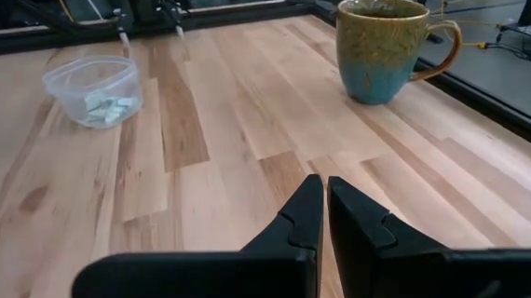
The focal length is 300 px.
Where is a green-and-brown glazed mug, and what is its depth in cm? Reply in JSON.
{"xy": [384, 28], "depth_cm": 31.3}
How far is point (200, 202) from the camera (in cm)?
26.1
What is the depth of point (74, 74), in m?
0.36
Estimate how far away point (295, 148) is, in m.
0.32
